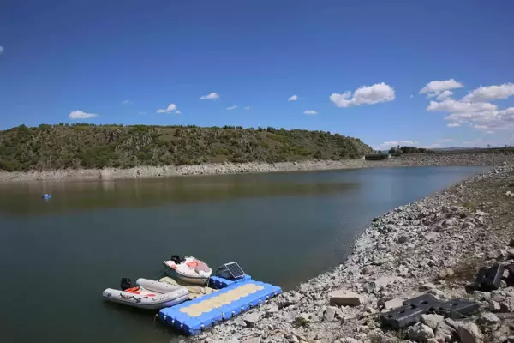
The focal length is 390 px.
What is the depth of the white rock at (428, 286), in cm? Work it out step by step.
Edges: (419, 287), (435, 285)
Actual size ≈ 37.0 cm
Size in the image = √((435 - 419)² + (287 - 285)²) = 16 px
Distance from the camera = focal length · actual size / size in the image = 390 · 37.0 / 16 = 901.9 cm
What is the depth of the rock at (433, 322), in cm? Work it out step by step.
Edges: (420, 319), (443, 319)
Actual size ≈ 38.1 cm
Size in the image = 443 - 420 = 23 px
Distance from the camera = focal length · actual size / size in the image = 390 · 38.1 / 23 = 646.0 cm
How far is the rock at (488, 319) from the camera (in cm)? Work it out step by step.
Edges: (477, 319), (500, 319)
Actual size ≈ 34.8 cm
Size in the image = 500 - 477 = 23 px
Distance from the camera = focal length · actual size / size in the image = 390 · 34.8 / 23 = 590.1 cm
